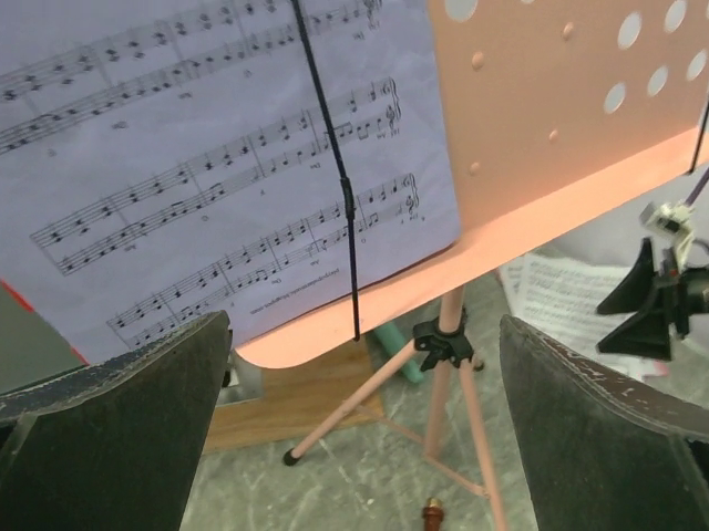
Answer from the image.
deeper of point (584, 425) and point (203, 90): point (203, 90)
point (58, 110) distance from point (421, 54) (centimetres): 15
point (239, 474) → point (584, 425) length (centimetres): 64
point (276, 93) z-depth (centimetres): 20
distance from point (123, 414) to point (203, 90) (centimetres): 14
